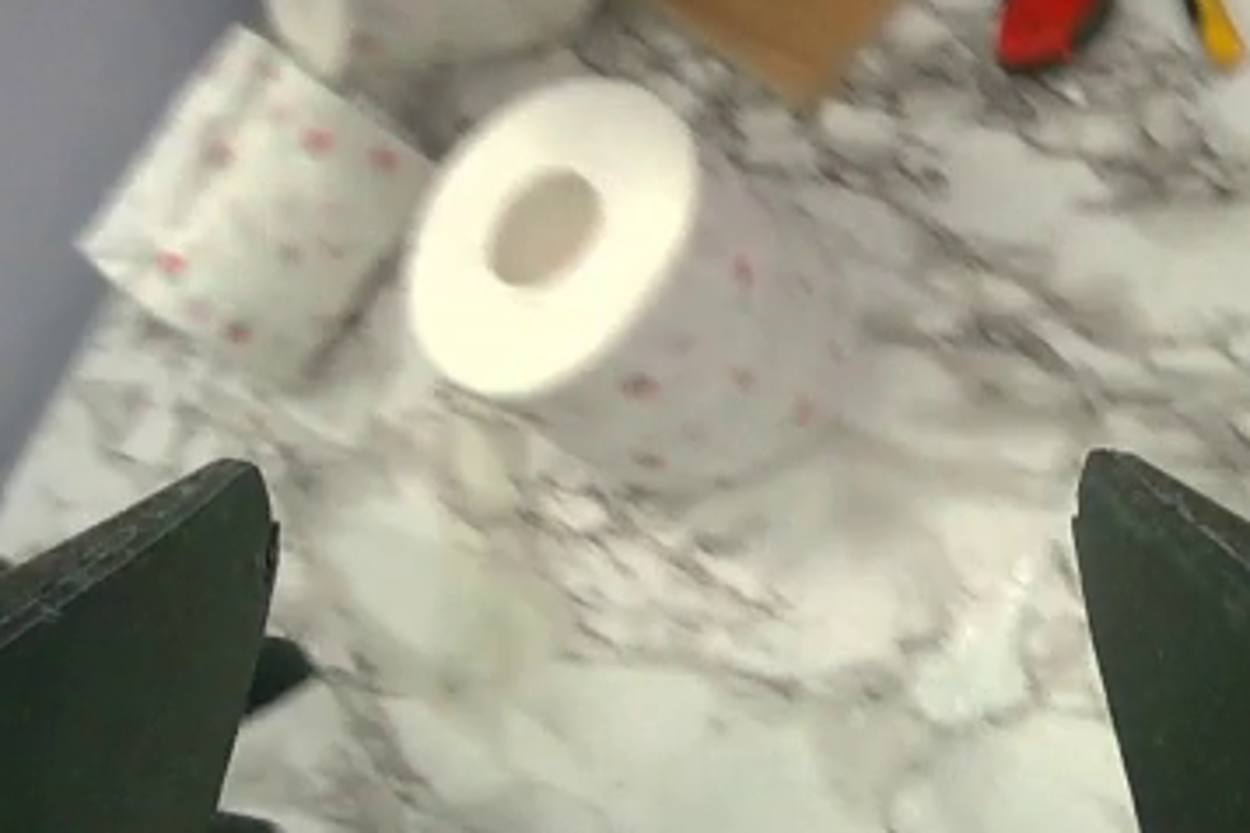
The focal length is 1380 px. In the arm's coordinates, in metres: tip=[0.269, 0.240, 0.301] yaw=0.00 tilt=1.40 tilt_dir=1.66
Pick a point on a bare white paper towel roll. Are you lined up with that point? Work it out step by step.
Bare white paper towel roll: at (267, 197)
Spot straight below the gripper: (1215, 828)
Offset right in the image ≈ -0.305 m
Offset up in the image ≈ 0.251 m
Image right, in the arm's axes = (cos(yaw), sin(yaw)) = (cos(0.00), sin(0.00)) = (1.000, 0.000)
Image up, in the arm's axes = (-sin(yaw), cos(yaw)) = (0.000, 1.000)
Move = offset right × image right + offset up × image up = -0.305 × (1.000, 0.000) + 0.251 × (0.000, 1.000) = (-0.305, 0.251) m
New position = tip + move = (0.269, 0.240) + (-0.305, 0.251) = (-0.036, 0.491) m
Length of the move = √((-0.305)² + 0.251²) = 0.395 m
Lined up (within 0.02 m)? 0.395 ≥ 0.02, so no
